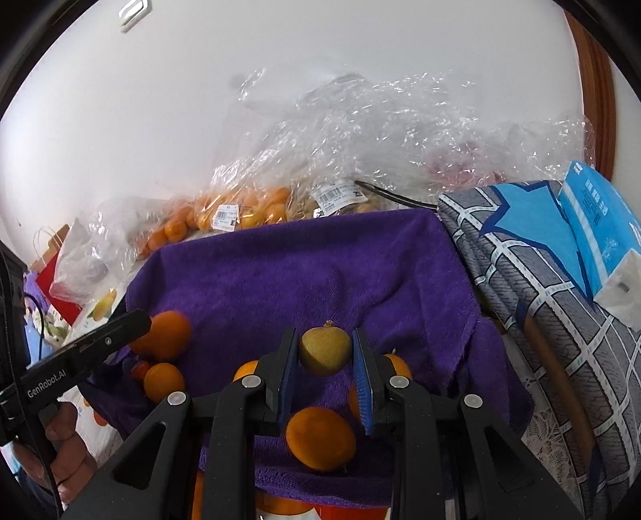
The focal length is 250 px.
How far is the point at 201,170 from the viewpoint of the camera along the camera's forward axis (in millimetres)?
380

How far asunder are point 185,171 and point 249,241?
0.285 meters

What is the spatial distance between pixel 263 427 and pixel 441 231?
0.574 ft

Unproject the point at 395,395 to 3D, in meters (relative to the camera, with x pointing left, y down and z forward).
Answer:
(-0.023, 0.040, 0.071)

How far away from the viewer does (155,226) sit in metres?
0.322

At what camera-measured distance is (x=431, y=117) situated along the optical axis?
0.257m

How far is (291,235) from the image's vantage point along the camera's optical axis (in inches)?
9.25

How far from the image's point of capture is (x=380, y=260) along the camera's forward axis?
0.201m

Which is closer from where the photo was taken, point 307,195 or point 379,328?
point 379,328

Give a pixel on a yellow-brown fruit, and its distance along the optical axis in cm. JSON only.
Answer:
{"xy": [324, 350], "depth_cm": 10.5}

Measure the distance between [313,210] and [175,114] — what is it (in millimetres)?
342

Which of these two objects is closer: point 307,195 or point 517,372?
point 517,372

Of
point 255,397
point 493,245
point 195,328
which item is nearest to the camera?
point 255,397

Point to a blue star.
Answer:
(539,218)

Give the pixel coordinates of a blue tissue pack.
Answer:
(601, 223)

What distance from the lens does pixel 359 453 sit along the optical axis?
0.334ft

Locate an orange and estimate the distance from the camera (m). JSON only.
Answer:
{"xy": [320, 437], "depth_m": 0.092}

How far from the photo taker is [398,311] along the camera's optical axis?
0.546 feet

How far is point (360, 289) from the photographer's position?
0.190 metres

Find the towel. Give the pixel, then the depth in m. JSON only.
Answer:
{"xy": [320, 276], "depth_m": 0.212}

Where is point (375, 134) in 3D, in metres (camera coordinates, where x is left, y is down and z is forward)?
(-0.065, -0.177, 0.277)

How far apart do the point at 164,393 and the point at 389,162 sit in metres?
0.319
